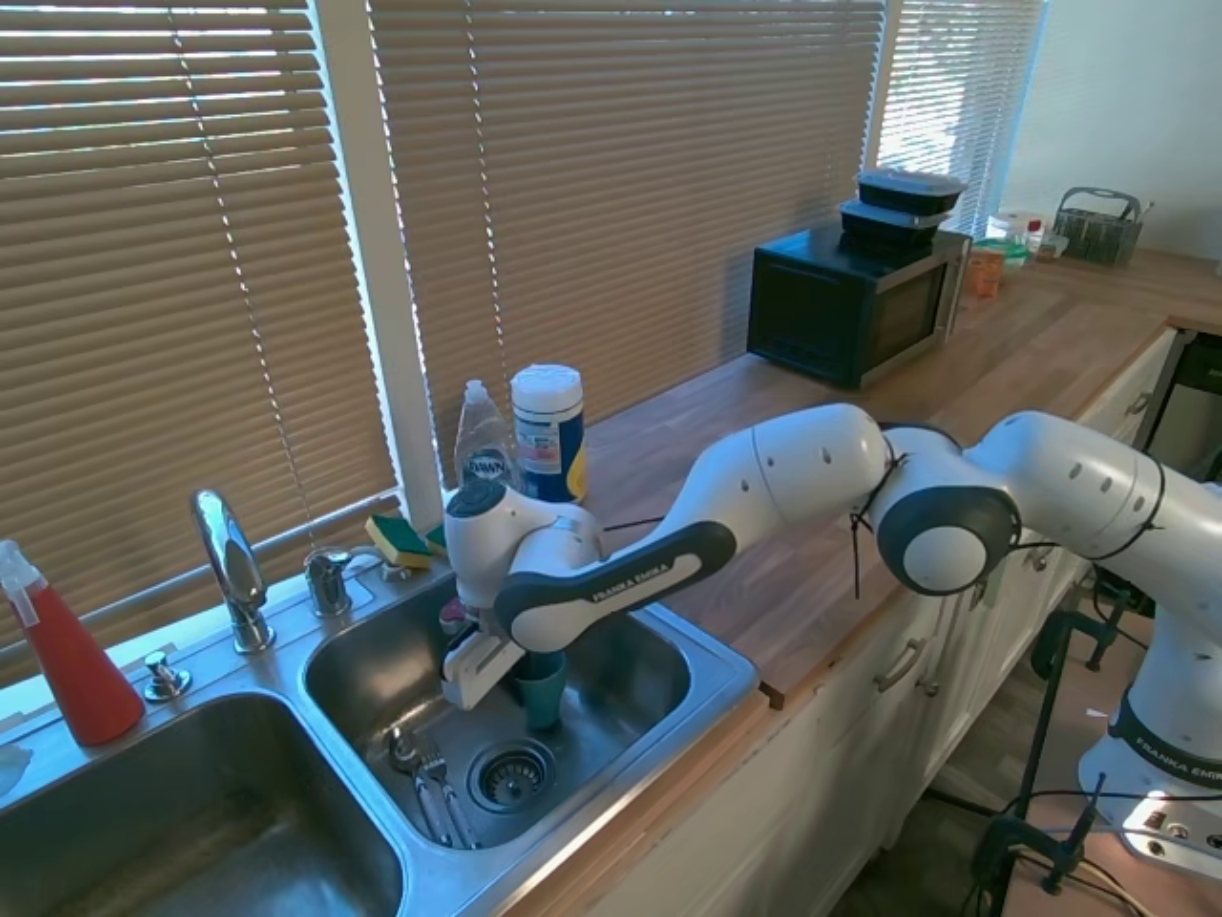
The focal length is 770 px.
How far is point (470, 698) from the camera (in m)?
0.917
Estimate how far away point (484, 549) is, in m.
0.839
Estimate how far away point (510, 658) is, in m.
0.965
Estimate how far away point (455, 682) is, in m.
0.894
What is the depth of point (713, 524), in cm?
73.4
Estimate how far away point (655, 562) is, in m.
0.739
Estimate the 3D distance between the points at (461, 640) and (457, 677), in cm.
4.1
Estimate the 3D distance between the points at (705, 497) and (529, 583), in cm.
19.4
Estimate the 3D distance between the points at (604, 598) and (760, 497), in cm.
18.2
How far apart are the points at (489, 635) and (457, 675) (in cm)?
5.9
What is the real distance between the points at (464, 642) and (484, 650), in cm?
2.6
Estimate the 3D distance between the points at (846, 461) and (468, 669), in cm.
49.1
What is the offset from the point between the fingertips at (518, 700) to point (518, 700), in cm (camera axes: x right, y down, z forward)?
0.2, -0.7, -2.1
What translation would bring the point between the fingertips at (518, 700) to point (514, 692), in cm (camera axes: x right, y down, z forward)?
-0.1, -2.1, -3.4
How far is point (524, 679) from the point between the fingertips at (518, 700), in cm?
4.3
